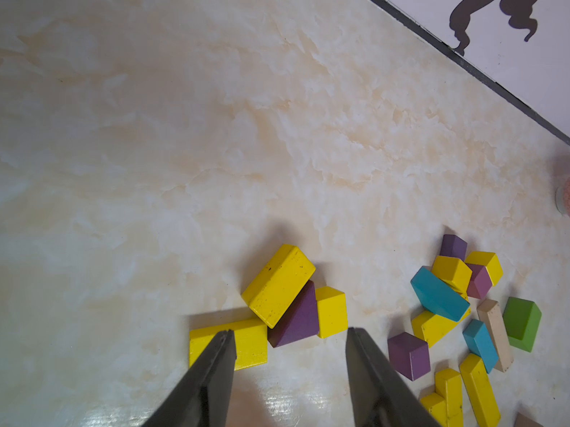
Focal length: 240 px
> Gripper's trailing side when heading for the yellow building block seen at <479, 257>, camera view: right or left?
left
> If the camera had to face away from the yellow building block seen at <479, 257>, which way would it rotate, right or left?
left
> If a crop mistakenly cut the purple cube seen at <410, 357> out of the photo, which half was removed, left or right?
right
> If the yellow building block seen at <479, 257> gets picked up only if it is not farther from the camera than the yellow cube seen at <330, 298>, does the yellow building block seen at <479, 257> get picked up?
no
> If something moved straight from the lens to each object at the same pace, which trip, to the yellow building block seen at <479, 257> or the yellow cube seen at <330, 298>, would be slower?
the yellow building block
